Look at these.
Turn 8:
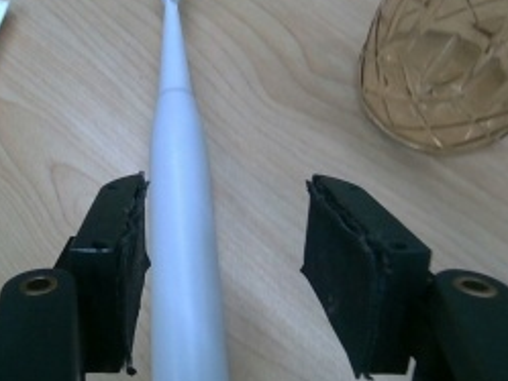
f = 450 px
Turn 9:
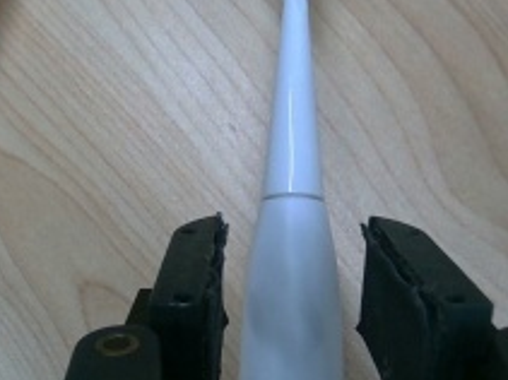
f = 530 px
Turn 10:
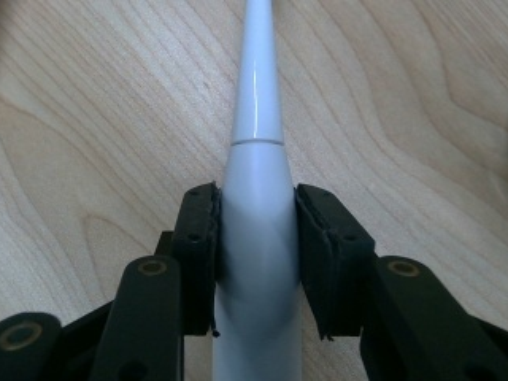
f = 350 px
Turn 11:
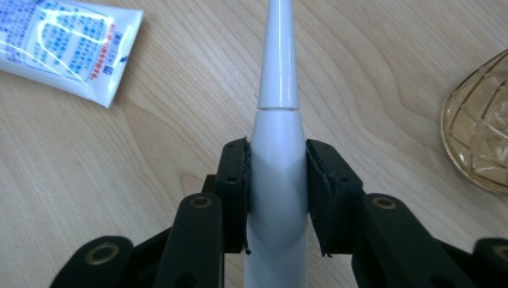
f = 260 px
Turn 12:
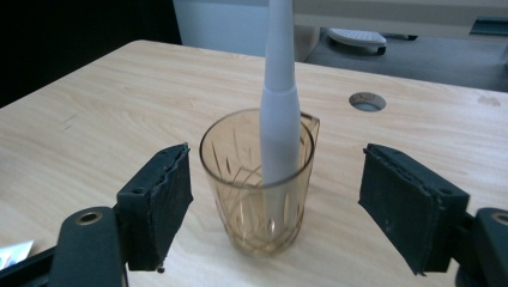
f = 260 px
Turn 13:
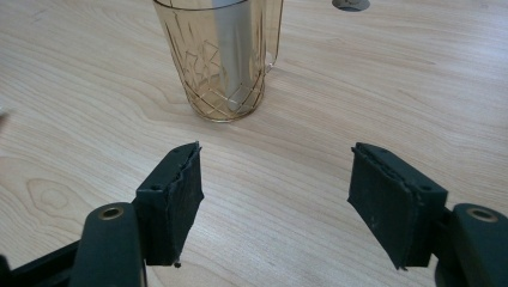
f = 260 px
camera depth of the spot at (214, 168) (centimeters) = 20.1
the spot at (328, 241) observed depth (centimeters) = 16.5
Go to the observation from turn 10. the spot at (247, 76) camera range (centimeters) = 9.1
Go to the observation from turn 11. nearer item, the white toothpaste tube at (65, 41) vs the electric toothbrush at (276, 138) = electric toothbrush
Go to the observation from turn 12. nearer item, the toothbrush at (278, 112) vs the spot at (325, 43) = toothbrush at (278, 112)
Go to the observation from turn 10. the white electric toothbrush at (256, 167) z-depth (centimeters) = 8.8
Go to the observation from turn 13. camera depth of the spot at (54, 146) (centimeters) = 22.3
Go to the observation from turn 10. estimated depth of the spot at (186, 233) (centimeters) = 7.3
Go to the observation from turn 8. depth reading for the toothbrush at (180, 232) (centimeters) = 16.1
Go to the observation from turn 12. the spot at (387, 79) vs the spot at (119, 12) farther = spot at (119, 12)
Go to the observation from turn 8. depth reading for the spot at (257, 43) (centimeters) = 22.0
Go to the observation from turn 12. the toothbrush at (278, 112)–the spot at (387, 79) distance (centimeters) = 34.5
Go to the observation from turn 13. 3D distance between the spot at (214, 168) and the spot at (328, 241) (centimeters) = 9.6
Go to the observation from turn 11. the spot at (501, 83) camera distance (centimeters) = 10.2
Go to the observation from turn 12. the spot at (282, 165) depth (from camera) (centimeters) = 16.0
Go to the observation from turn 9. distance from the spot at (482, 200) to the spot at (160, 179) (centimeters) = 8.9
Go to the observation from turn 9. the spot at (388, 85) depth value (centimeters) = 15.1
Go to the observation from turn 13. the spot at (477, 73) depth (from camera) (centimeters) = 25.3
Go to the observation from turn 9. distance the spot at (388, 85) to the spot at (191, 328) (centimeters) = 10.4
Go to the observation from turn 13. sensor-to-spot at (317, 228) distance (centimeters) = 17.0
